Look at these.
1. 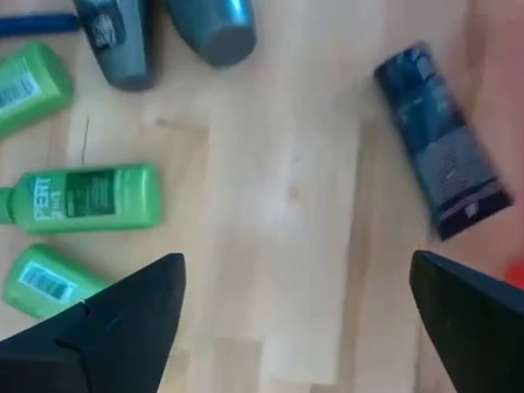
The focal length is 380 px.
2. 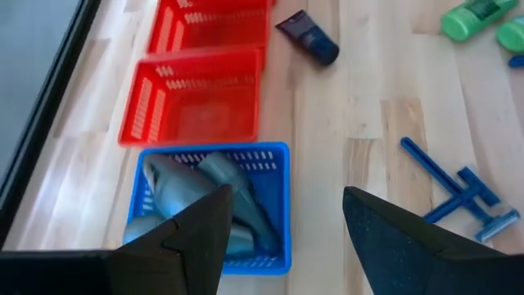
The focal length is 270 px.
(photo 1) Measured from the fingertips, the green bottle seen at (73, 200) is 15.2 cm away.
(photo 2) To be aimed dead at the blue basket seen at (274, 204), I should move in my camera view down.
